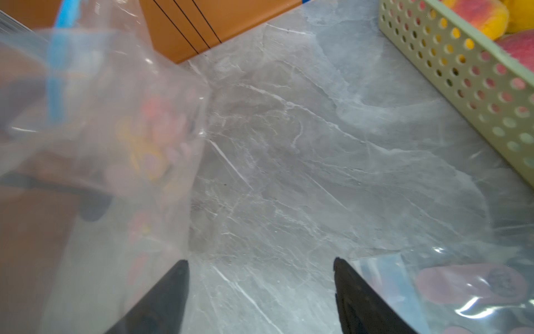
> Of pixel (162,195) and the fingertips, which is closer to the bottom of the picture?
The fingertips
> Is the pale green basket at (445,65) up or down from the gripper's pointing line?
Up
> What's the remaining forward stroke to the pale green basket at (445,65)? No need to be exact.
About 14 centimetres
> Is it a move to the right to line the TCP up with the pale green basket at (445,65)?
Yep
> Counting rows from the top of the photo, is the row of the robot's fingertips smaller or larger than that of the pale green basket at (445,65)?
Larger
